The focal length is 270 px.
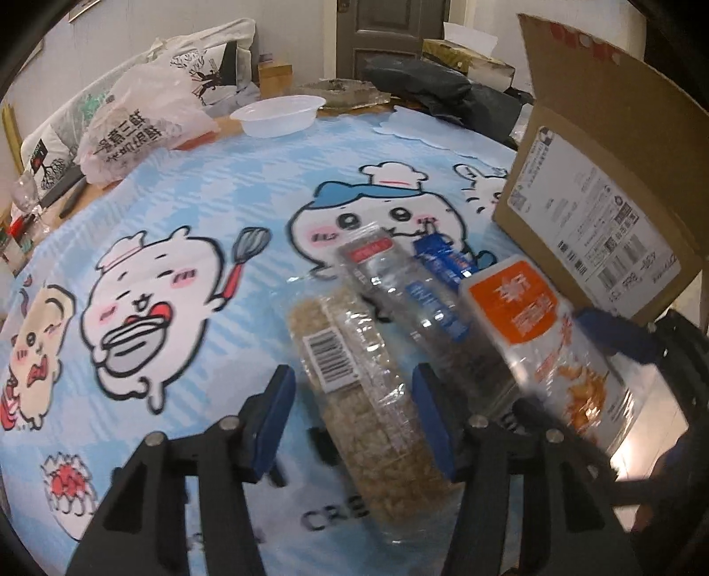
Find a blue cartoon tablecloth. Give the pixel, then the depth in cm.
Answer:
(200,199), 22.6 cm

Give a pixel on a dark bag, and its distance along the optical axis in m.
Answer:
(443, 93), 0.293 m

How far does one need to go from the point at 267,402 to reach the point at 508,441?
8.2 cm

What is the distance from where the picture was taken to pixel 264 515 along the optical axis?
0.09 meters

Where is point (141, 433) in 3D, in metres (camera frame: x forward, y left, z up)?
(0.102, 0.118, -0.074)

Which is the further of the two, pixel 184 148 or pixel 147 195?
pixel 184 148

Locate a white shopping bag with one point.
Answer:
(142, 119)

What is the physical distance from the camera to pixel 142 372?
123 mm

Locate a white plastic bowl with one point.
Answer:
(279,115)

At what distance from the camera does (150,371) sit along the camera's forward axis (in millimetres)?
125

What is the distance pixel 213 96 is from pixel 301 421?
4.845 ft

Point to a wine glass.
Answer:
(27, 199)

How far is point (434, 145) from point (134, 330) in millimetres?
375

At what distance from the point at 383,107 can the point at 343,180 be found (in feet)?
1.03

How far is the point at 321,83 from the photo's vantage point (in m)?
0.43

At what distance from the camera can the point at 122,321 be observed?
5.61 inches

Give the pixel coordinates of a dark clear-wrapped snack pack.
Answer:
[417,305]

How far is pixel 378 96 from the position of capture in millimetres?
398

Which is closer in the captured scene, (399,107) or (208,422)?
(208,422)

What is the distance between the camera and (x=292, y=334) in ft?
0.45

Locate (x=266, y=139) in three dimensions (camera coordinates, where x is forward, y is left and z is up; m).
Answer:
(0.311, 0.119, 0.220)

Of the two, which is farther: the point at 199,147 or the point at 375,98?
the point at 375,98

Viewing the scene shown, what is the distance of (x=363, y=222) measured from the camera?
0.659 ft
